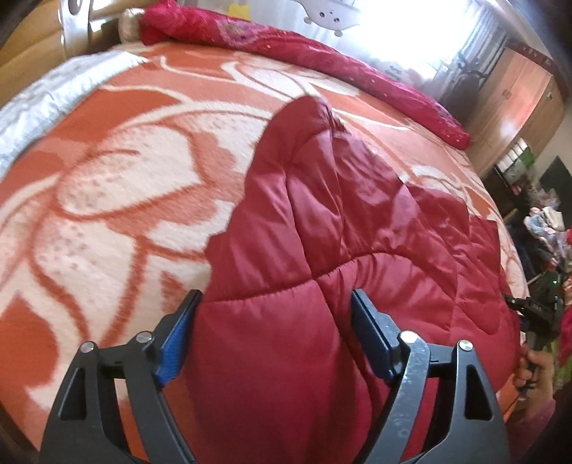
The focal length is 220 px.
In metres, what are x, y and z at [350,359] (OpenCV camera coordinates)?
(0.038, 0.065, 0.094)

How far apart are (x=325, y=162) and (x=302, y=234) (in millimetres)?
65

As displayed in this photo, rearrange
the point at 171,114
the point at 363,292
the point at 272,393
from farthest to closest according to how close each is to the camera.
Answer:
1. the point at 171,114
2. the point at 363,292
3. the point at 272,393

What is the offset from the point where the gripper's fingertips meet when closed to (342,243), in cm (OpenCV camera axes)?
(4.2, -2.8, 0.4)

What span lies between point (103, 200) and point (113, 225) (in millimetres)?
43

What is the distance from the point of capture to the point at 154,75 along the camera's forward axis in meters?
0.386

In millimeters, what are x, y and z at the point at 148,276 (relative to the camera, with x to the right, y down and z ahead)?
(-113, 39, 171)

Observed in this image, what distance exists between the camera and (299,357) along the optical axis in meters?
0.090

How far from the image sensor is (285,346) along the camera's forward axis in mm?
91

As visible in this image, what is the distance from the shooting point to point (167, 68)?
16.61 inches

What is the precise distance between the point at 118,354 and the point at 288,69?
85.8 centimetres

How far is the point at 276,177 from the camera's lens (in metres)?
0.151

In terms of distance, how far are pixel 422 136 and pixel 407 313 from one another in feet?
2.896

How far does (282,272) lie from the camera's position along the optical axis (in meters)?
0.111

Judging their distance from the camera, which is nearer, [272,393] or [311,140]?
[272,393]

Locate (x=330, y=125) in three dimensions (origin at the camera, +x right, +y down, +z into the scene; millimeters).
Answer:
(52, -102, 184)

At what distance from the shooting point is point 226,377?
0.268 feet

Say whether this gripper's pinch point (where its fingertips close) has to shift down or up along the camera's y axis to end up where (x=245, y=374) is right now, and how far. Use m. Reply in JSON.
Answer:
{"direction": "down", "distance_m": 0.027}

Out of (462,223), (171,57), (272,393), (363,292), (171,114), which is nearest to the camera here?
(272,393)

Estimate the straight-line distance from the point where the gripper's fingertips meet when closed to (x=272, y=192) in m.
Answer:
0.061

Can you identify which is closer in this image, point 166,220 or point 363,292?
point 363,292

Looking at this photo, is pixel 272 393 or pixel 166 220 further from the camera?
pixel 166 220

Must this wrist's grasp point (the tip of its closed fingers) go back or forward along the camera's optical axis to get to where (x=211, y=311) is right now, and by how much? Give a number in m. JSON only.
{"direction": "back", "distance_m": 0.033}

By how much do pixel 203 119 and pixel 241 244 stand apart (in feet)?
1.012

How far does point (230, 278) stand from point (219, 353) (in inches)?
1.48

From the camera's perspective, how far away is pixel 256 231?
0.122 metres

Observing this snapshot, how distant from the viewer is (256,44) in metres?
0.624
